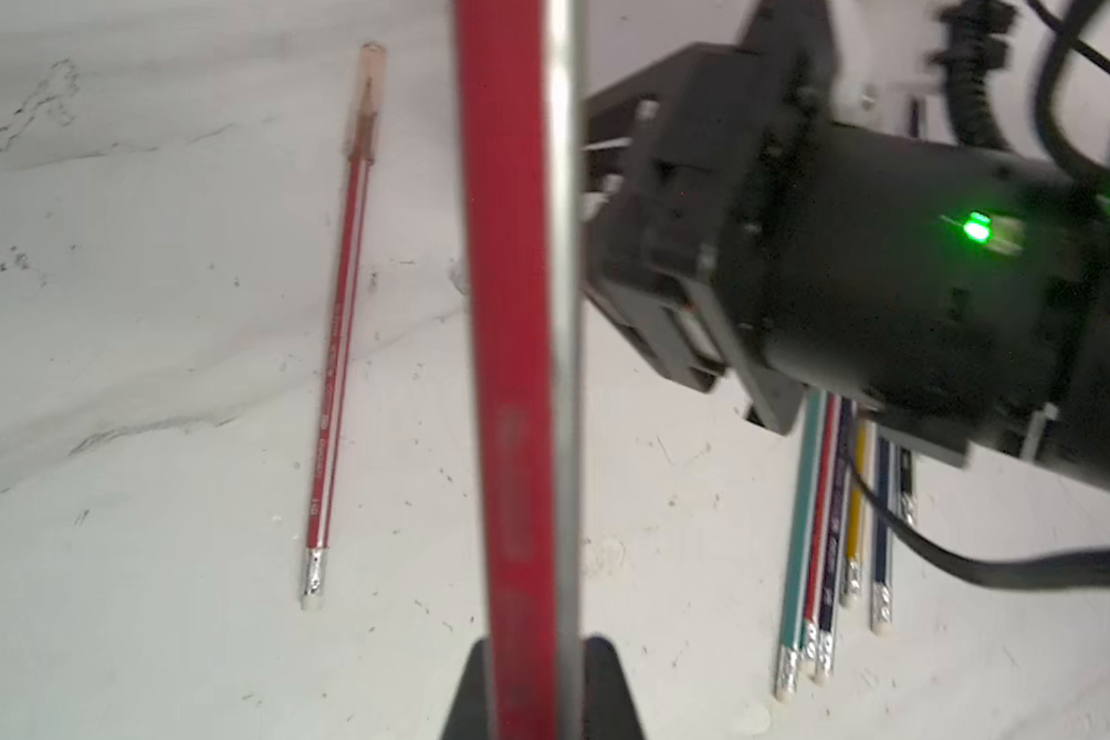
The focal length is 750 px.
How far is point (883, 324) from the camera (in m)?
0.146
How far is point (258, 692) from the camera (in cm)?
24.9
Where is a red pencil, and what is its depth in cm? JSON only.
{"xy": [372, 51], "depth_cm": 30.8}
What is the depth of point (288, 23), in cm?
30.0
